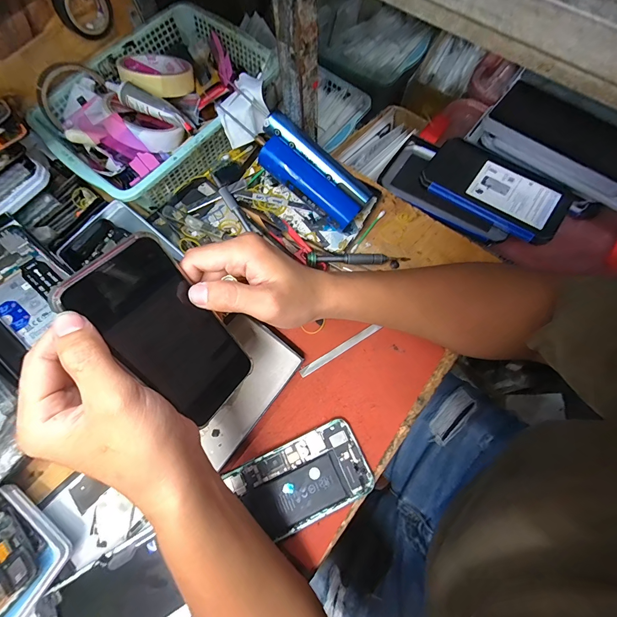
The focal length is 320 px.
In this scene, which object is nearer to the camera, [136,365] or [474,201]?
[136,365]

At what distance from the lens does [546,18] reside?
19.6 cm

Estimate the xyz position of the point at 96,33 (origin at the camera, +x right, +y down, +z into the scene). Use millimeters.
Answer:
(-244, -317, 365)

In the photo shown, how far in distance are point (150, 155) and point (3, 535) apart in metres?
0.400

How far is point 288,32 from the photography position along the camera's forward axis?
285 mm

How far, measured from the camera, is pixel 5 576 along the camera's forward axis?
10.95 inches

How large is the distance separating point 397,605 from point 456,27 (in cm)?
62.2

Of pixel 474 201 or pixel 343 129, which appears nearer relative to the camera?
pixel 474 201

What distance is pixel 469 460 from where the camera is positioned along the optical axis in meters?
0.457

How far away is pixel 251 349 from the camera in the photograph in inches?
14.26

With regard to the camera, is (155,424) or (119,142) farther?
(119,142)

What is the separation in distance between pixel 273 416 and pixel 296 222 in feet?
0.775

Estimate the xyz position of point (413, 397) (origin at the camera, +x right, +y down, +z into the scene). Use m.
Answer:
(0.113, 0.096, 0.349)

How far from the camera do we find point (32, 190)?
350mm

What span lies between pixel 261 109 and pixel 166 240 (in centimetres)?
19.4

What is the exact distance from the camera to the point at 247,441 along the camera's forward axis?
33.8 cm

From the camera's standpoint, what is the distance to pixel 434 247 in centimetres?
39.3

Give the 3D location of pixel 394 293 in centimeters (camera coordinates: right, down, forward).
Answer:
(7.8, -1.4, 29.4)

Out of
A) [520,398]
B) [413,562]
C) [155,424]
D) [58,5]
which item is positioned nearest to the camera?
[155,424]

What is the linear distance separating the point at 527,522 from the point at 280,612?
0.203m

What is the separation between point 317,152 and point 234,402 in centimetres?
30.2

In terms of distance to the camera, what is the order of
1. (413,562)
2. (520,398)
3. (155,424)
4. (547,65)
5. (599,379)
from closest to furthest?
(155,424)
(547,65)
(599,379)
(413,562)
(520,398)

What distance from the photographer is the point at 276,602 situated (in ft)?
0.784
